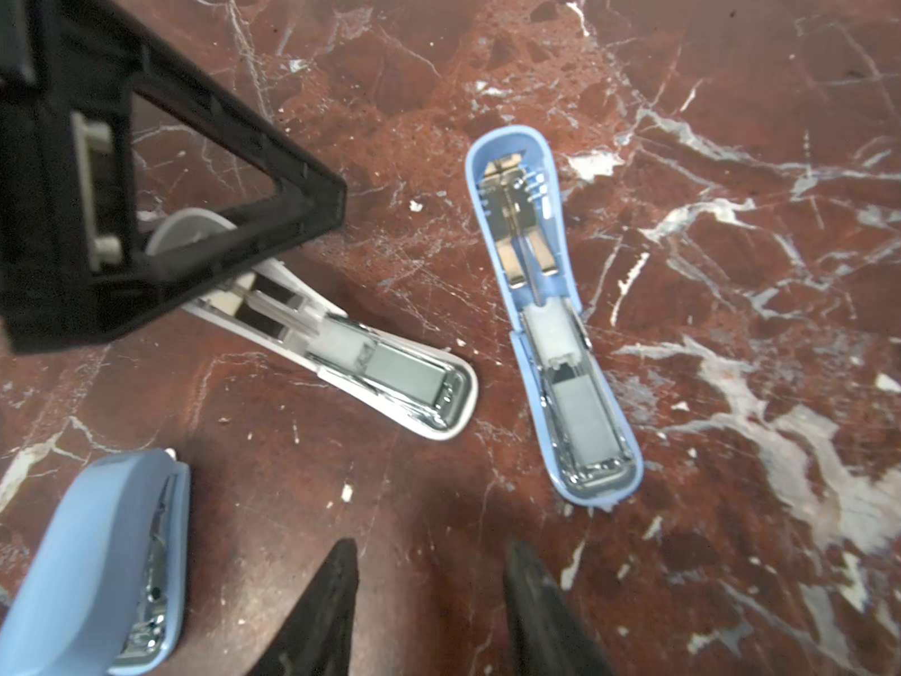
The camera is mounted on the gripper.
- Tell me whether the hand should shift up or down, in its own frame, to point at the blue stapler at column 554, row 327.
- Up.
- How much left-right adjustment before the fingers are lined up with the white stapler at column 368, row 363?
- 19 millimeters to the left.
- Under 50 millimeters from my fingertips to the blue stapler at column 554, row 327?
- No.
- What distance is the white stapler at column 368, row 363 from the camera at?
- 137 millimeters.
